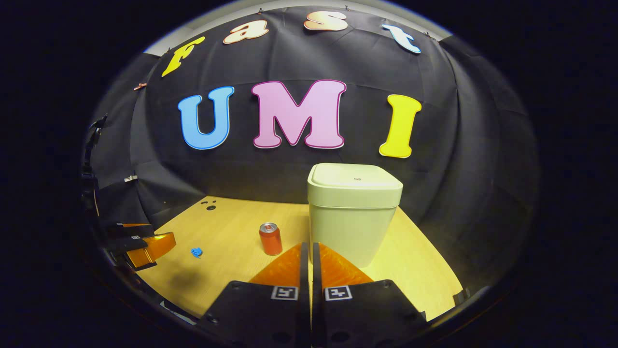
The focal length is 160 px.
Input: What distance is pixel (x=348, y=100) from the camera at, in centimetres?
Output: about 49.2 cm
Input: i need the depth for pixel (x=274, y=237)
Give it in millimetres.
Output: about 407 mm
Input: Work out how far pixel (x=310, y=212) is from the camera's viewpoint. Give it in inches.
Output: about 12.8 in
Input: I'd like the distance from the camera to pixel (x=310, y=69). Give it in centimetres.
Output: about 43.9 cm
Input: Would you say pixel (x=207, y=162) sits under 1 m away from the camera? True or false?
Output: true
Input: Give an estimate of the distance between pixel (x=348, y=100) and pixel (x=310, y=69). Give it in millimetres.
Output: about 197 mm
